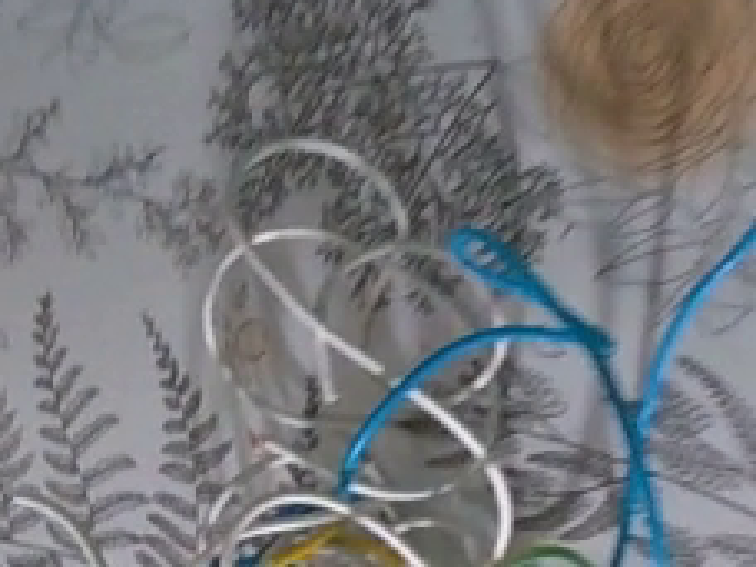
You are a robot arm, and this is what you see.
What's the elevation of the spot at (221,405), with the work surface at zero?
0.0 cm.

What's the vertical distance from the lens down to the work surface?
18.4 cm.

